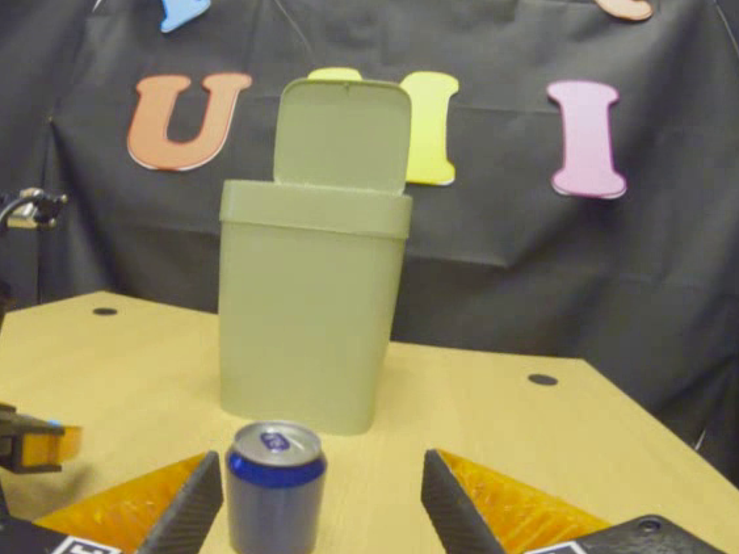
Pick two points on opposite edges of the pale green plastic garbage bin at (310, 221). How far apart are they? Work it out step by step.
Actual span ~ 18.3 cm
Edge pixels: (221, 254), (401, 258)
Span in pixels = sqrt((401 - 221)**2 + (258 - 254)**2) = 180 px
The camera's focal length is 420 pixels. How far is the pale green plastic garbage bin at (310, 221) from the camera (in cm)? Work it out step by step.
Distance from the camera = focal length * actual span / span in pixels = 420 * 18.3 / 180 = 42.7 cm
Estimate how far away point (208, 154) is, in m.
0.908
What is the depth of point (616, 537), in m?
0.062
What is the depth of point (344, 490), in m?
0.344
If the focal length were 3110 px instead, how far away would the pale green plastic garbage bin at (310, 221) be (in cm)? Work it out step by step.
Distance from the camera = focal length * actual span / span in pixels = 3110 * 18.3 / 180 = 316.2 cm
